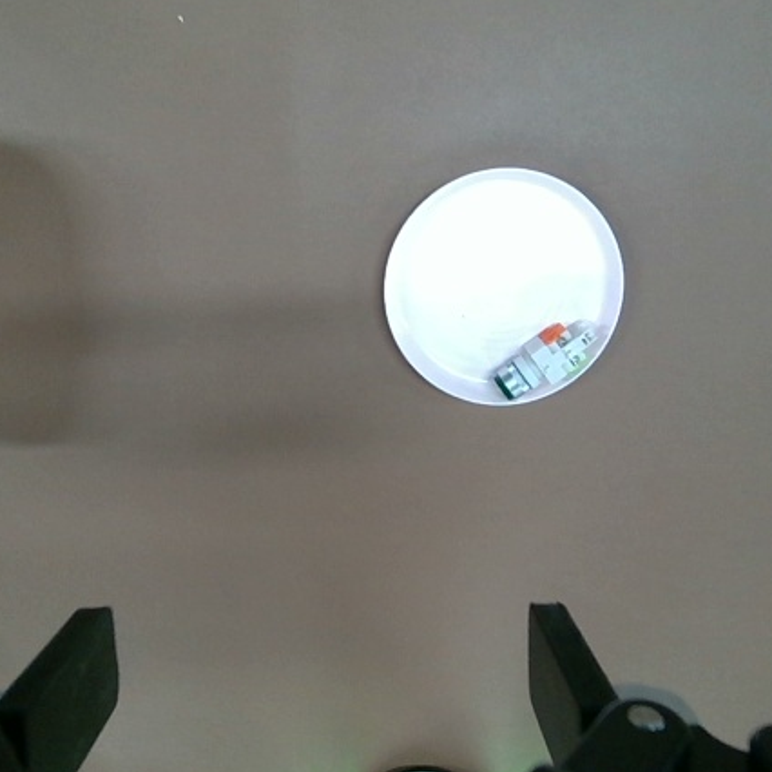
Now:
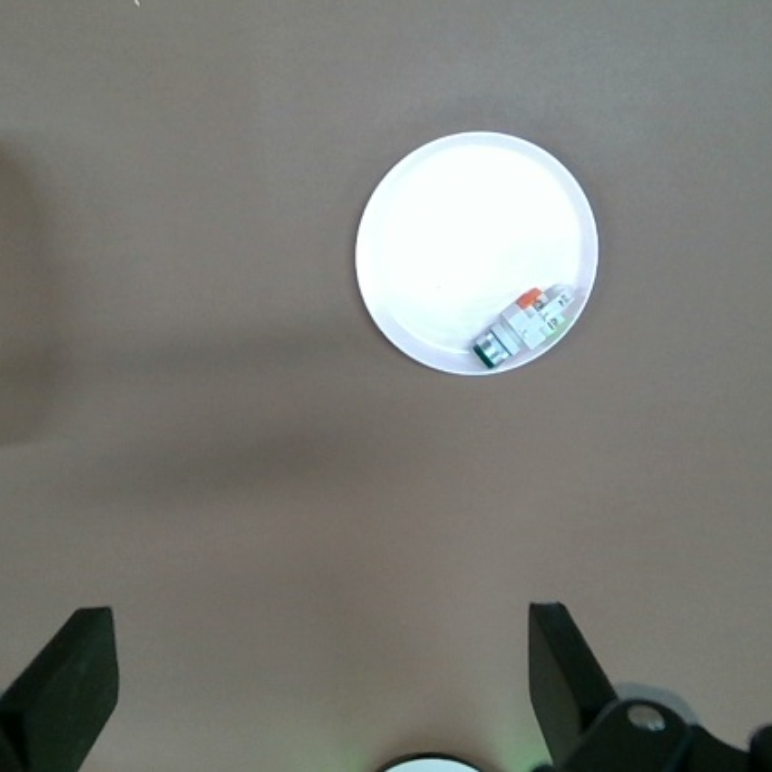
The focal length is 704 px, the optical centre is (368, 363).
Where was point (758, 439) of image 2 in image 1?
[766, 481]
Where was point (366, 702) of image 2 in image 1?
[366, 714]
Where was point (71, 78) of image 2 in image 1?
[111, 90]
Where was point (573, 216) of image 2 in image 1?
[600, 254]
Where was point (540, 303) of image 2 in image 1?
[564, 340]
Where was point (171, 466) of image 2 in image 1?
[188, 476]
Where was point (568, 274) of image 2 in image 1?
[591, 311]
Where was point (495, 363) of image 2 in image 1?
[515, 395]
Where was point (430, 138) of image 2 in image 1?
[464, 171]
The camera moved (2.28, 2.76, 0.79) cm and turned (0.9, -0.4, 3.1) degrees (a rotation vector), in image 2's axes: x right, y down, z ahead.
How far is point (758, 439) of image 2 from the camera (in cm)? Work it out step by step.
In image 1: (766, 481)
Lens distortion: small
Corrected for the turn = (766, 481) rotated by (-0.9, 0.4, -3.1) degrees = (780, 471)
Parallax in y = 471 - 439 = 32 px
Pixels from centre = 471 - 363 = 108 px
Depth = (focal length * move down - pixels from centre * move ahead) / parallax = (704 * 2.76 - 108 * 0.79) / 32 = (1943.04 - 85.32) / 32 = 1857.72 / 32 = 58.1 cm
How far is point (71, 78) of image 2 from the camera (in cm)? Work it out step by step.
In image 1: (111, 90)
Lens distortion: small
Corrected for the turn = (111, 90) rotated by (-0.9, 0.4, -3.1) degrees = (104, 117)
Parallax in y = 117 - 78 = 39 px
Pixels from centre = 117 - 363 = -246 px
Depth = (focal length * move down - pixels from centre * move ahead) / parallax = (704 * 2.76 - (-246) * 0.79) / 39 = (1943.04 - (-194.34)) / 39 = 2137.38 / 39 = 54.8 cm
